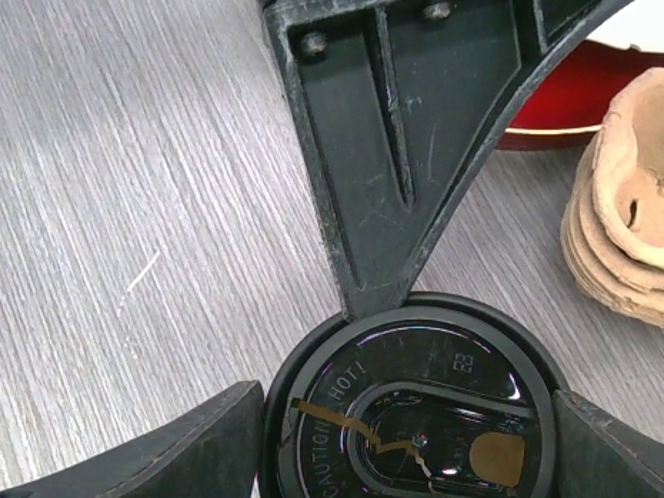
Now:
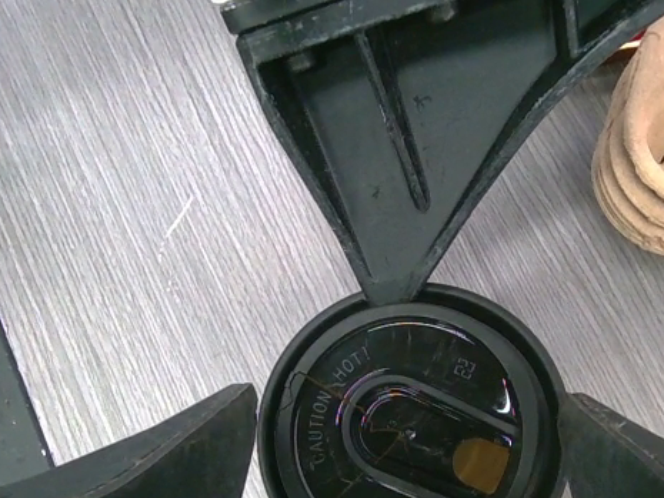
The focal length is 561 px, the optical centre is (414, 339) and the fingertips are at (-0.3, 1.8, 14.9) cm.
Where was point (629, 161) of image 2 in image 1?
[599, 224]
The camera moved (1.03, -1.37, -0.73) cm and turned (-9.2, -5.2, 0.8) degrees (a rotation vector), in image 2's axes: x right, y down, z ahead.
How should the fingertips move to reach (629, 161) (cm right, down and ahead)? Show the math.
Match in image 1: (599, 224)
Lens distortion: small
Corrected for the turn = (599, 224) rotated by (9.2, 5.2, -0.8) degrees = (666, 117)
Disparity in y = 117 − 161 = -44 px
Pixels from centre = 117 − 339 = -222 px
Depth = (focal length × move down − pixels from centre × move ahead) / disparity = (561 × (-1.37) − (-222) × (-0.73)) / (-44) = (-768.57 − 162.06) / (-44) = -930.63 / (-44) = 21.2 cm
Right of the camera = (x − centre x) × depth / focal length = (629 − 414) × 21.2 / 561 = 8.1 cm
Down from the camera = (y − centre y) × depth / focal length = (161 − 339) × 21.2 / 561 = -6.7 cm
From the fingertips = (right, down, depth) − fingertips = (8.1, -6.7, 21.2) − (-0.3, 1.8, 14.9) = (8.4, -8.5, 6.3) cm
Between the fingers? no
